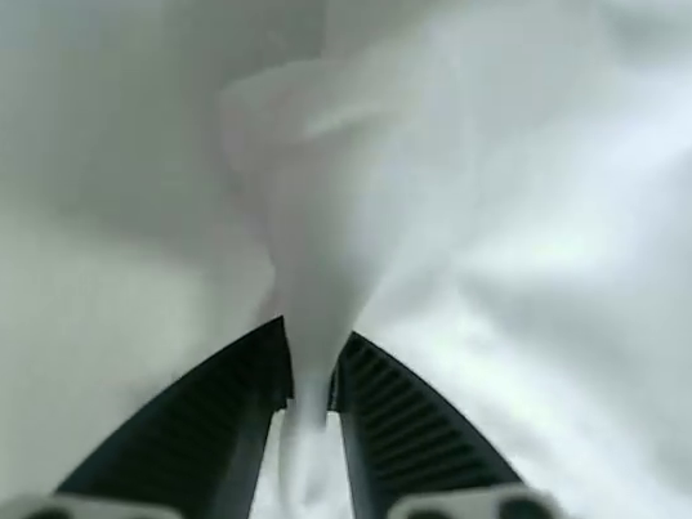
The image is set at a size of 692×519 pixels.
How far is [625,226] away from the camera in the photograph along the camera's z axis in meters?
0.132

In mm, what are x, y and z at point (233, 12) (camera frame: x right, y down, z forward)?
(-22, -48, 112)

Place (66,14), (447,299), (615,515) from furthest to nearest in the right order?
(615,515), (447,299), (66,14)

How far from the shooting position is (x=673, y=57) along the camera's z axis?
11.6cm

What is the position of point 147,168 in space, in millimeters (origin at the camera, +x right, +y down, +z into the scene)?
(-43, -20, 124)

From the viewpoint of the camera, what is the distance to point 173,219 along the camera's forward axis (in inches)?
5.12

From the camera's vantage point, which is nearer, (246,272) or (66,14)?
(66,14)

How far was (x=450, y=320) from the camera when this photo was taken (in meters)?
0.138

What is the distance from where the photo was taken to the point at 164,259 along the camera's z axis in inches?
5.28

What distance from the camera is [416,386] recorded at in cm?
10.9

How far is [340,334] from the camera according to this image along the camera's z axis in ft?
0.441

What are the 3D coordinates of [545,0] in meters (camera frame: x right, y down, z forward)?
(0.038, -0.049, 0.112)

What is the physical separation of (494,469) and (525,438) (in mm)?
70

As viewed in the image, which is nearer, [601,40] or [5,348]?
[601,40]

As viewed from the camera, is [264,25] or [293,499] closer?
[264,25]

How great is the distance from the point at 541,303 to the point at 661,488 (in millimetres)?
73

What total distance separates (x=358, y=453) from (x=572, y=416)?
0.079 m

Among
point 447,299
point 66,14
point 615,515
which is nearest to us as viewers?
point 66,14

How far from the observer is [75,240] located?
0.428 feet

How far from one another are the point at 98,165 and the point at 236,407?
2.41 inches

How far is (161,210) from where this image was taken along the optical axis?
12.9cm

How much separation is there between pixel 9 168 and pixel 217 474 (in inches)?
3.23

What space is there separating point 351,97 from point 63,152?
0.062 m
